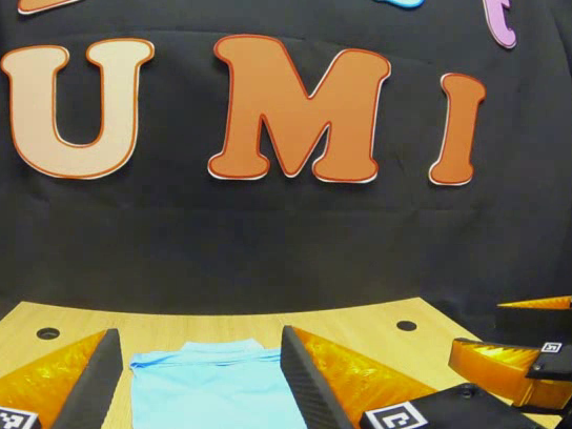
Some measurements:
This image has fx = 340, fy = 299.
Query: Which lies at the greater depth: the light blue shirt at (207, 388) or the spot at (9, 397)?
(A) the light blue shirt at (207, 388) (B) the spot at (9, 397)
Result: A
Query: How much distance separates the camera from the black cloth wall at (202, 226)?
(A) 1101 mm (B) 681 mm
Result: B
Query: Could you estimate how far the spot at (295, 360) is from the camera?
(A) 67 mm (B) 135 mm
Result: B
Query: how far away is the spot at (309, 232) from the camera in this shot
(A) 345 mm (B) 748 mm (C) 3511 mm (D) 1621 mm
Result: B
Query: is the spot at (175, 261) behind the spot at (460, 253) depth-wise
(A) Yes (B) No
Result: B
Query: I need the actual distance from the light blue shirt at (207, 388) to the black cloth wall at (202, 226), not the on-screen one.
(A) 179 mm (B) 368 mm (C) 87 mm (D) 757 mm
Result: B
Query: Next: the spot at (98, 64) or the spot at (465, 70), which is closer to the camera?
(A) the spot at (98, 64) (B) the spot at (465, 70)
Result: A
